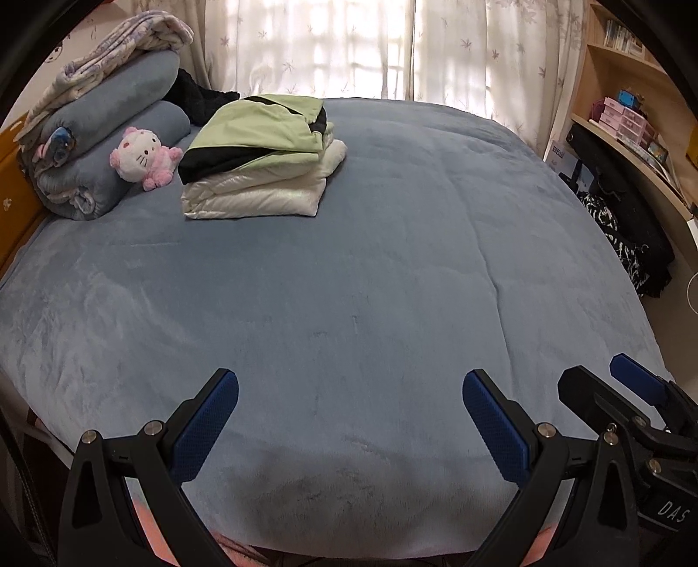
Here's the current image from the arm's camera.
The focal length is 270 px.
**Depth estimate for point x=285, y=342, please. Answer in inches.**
13.1 inches

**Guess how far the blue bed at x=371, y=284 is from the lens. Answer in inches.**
15.6 inches

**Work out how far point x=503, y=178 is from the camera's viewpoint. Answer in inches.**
25.6 inches

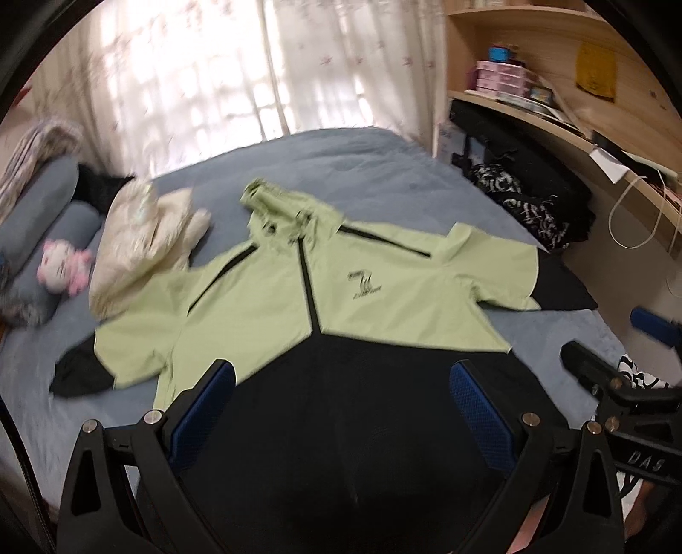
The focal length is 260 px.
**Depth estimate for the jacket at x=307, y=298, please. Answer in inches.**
18.3 inches

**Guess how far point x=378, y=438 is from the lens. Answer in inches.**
11.0 inches

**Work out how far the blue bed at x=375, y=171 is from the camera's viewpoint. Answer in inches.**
31.5 inches

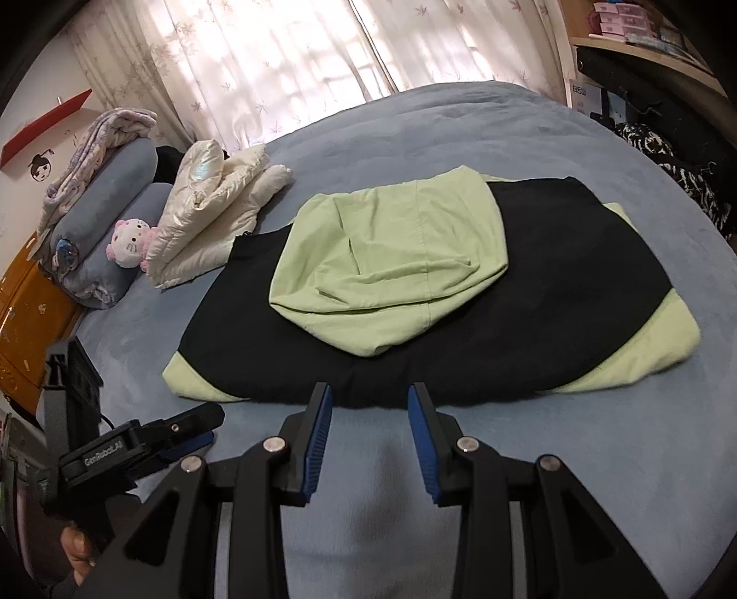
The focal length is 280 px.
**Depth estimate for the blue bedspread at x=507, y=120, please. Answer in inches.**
19.4 inches

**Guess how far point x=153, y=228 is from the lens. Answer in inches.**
28.5 inches

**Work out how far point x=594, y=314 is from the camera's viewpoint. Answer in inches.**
7.1 inches

